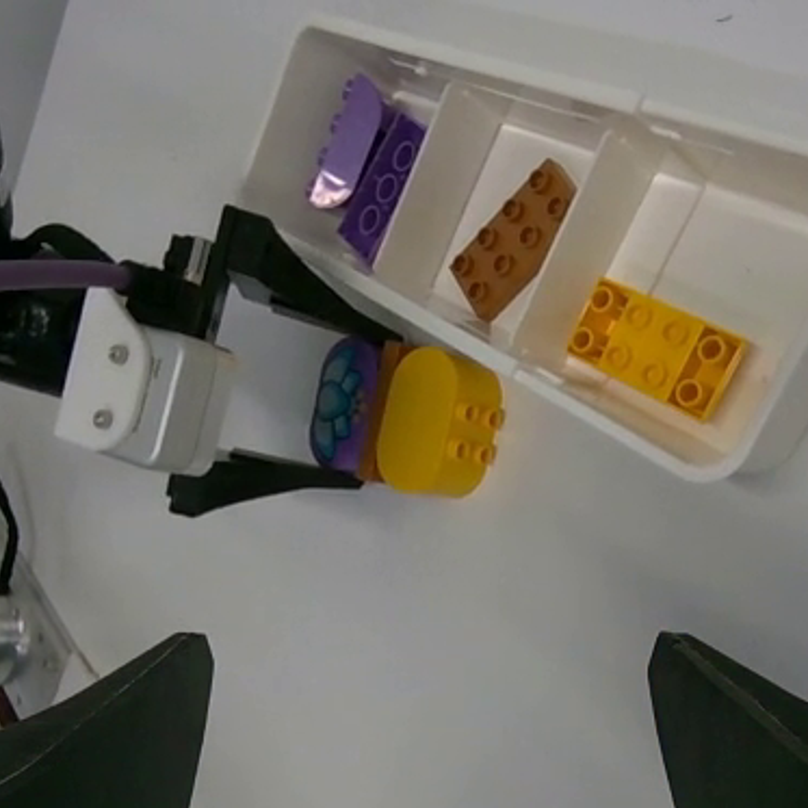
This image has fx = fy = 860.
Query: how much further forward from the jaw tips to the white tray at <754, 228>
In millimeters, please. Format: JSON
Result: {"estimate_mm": 196}
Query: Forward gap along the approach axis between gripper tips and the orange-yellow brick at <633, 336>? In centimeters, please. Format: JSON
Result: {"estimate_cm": 17.4}
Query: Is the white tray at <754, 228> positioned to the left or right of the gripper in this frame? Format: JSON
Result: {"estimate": "right"}
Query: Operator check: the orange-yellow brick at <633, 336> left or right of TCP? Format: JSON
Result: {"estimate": "right"}
